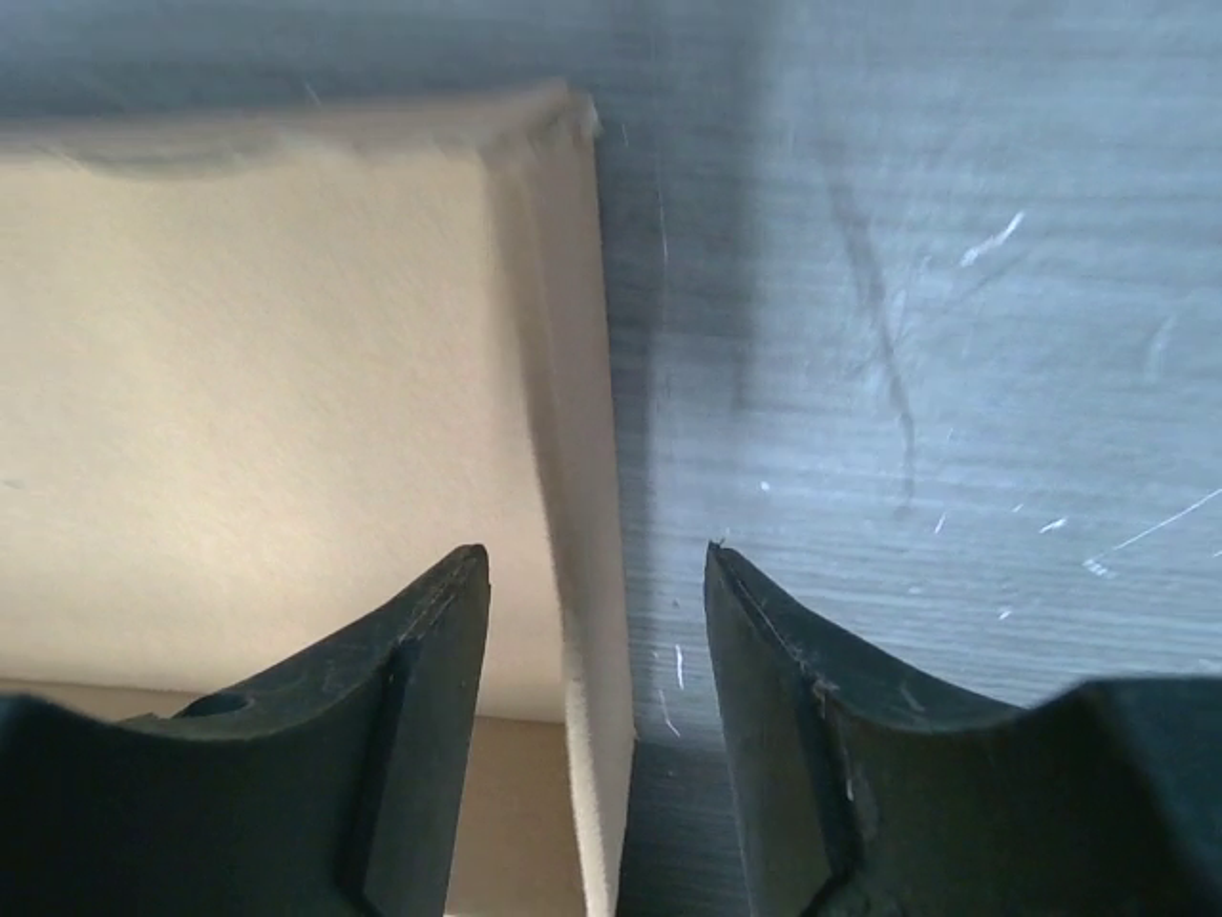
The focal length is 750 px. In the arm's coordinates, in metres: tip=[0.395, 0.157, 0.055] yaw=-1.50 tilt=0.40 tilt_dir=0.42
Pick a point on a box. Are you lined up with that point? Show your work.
Box: at (302, 342)
Spot straight below the gripper: (614, 467)
Error right in the image ≈ -0.078 m
Error up in the image ≈ 0.027 m
Image right, in the arm's axes = (cos(yaw), sin(yaw)) = (cos(-1.50), sin(-1.50)) = (0.071, -0.997)
Image up, in the arm's axes = (-sin(yaw), cos(yaw)) = (0.997, 0.071)
Move = error right × image right + error up × image up = -0.078 × (0.071, -0.997) + 0.027 × (0.997, 0.071) = (0.021, 0.080) m
Goal = tip + move = (0.395, 0.157) + (0.021, 0.080) = (0.416, 0.237) m
Distance to move = √(0.021² + 0.080²) = 0.083 m
Lined up (within 0.02 m)? 0.083 ≥ 0.02, so no
